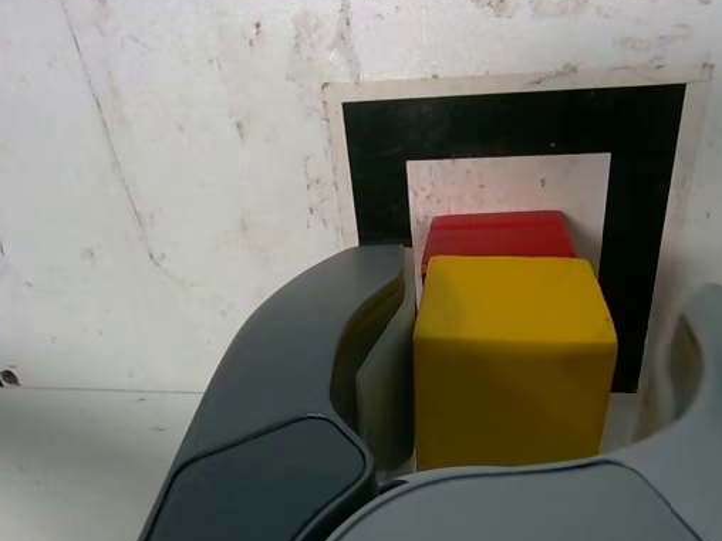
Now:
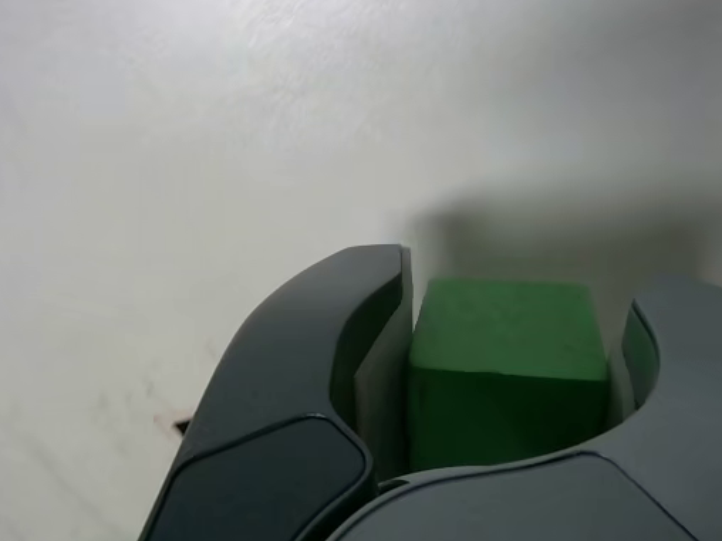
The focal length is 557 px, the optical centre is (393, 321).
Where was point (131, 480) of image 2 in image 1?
[229, 164]
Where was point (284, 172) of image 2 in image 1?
out of view
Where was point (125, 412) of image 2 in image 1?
[285, 39]
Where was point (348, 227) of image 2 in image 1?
out of view
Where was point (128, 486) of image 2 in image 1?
[219, 173]
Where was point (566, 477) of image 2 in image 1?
on the gripper
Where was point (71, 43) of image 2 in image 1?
out of view
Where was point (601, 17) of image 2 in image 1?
out of view
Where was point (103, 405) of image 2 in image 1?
[256, 16]
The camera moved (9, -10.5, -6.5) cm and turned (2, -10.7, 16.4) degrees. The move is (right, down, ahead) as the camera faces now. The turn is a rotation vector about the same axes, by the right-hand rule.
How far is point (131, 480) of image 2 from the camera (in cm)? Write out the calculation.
Same point in image 1: (229, 164)
Lens distortion: small
Corrected for the turn = (229, 164) rotated by (-2, 10.7, -16.4) degrees = (304, 226)
Shift in y = 226 - 480 = -254 px
Pixels from centre = 226 - 321 = -95 px
Depth = (focal length * move down - pixels from centre * move ahead) / shift = (557 * (-10.5) - (-95) * (-6.5)) / (-254) = (-5848.5 - 617.5) / (-254) = -6466 / (-254) = 25.5 cm
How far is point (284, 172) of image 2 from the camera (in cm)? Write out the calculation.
Same point in image 1: out of view, so can't triangulate
Depth: about 16.5 cm
